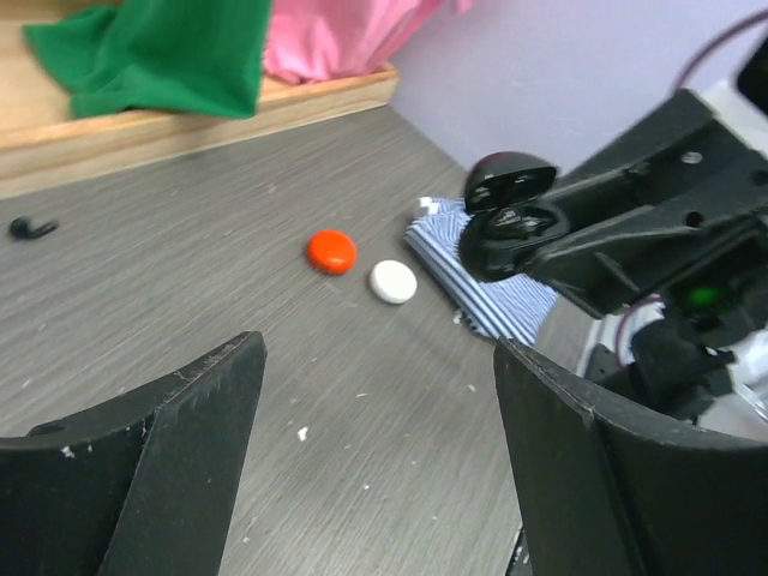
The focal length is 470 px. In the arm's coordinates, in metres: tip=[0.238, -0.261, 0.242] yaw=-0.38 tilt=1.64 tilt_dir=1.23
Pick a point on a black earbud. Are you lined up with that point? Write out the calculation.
Black earbud: at (19, 228)
Spot straight below the gripper: (234, 536)
Offset right in the picture ≈ -0.203 m
Offset up in the picture ≈ 0.176 m
Picture right, in the arm's axes = (cos(yaw), sin(yaw)) = (cos(-0.38), sin(-0.38)) = (0.929, -0.371)
Picture up, in the arm's axes = (-sin(yaw), cos(yaw)) = (0.371, 0.929)
Move = offset right × picture right + offset up × picture up = -0.203 × (0.929, -0.371) + 0.176 × (0.371, 0.929) = (-0.123, 0.239) m
Goal = tip + move = (0.238, -0.261) + (-0.123, 0.239) = (0.115, -0.022) m
Length of the move = √((-0.123)² + 0.239²) = 0.269 m
Lined up (within 0.02 m)? 0.269 ≥ 0.02, so no
